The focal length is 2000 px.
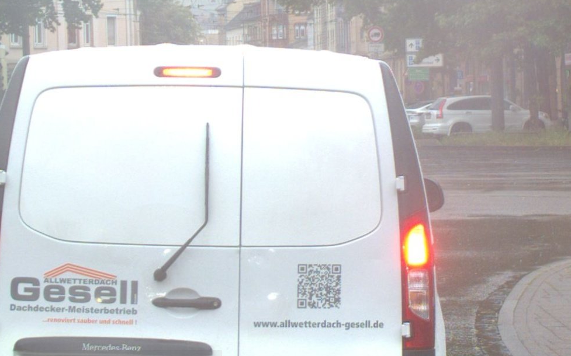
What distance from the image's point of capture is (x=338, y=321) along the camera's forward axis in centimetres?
686

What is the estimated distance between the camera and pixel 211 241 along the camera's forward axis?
684cm

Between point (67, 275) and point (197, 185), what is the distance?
54 cm

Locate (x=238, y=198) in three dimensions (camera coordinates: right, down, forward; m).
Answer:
(-0.16, 0.07, 6.84)

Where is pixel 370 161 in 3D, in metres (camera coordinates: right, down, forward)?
(0.29, -0.06, 6.88)

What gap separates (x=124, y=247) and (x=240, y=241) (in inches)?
15.8

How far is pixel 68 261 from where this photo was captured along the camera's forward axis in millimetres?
6864

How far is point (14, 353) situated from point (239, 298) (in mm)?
808

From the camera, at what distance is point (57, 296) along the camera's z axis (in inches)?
272

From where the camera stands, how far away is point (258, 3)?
6.79 metres

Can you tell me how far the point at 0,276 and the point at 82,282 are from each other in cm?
30

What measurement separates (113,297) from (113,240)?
0.19 m

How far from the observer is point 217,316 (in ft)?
22.3

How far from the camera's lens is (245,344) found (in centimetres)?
682

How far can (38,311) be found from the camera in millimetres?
6857

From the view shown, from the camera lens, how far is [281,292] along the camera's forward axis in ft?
22.4

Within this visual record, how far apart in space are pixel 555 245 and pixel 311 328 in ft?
2.93

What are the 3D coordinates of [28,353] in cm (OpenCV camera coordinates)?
(-88, 60, 685)
